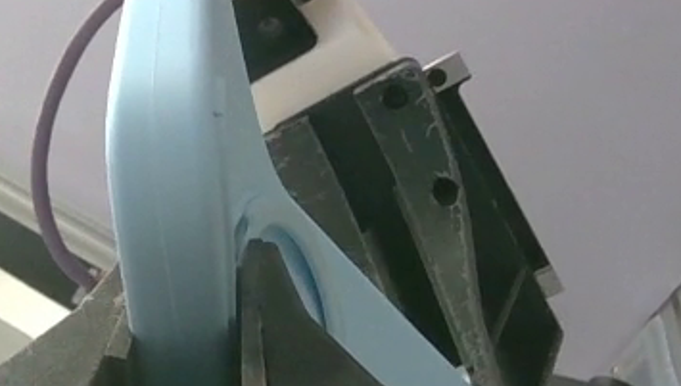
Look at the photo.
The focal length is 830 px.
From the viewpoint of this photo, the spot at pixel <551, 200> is 30.9 inches away.
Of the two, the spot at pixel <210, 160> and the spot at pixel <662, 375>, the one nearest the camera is the spot at pixel <210, 160>.
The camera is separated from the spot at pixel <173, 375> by 3.8 inches.
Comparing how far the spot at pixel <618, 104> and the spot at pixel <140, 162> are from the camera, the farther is the spot at pixel <618, 104>.
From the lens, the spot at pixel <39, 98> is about 33.1 inches away.
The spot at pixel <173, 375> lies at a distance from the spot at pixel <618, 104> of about 27.4 inches.
